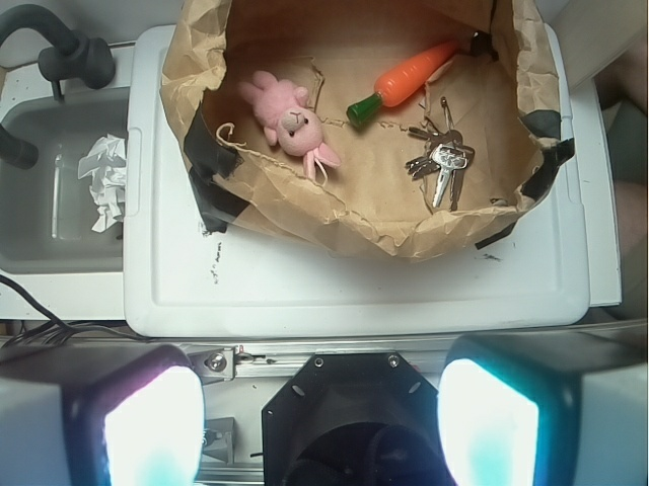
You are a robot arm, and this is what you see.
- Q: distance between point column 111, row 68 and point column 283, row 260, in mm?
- Best guess: 261 mm.
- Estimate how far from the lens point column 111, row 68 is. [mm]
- The camera is 317 mm from point column 111, row 68.
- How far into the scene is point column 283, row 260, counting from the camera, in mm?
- Close to 290 mm.
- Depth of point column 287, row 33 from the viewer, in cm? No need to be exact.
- Its depth is about 29 cm.
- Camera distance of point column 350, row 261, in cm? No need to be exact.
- It's roughly 29 cm from the lens.
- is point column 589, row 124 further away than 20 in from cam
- no
